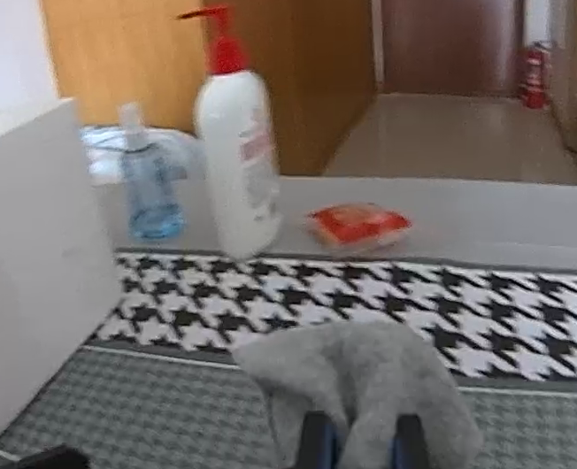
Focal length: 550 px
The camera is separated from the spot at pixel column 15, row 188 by 30.2 cm.
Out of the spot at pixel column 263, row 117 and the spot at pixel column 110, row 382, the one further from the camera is the spot at pixel column 263, row 117.
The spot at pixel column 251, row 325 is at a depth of 36.4 cm.
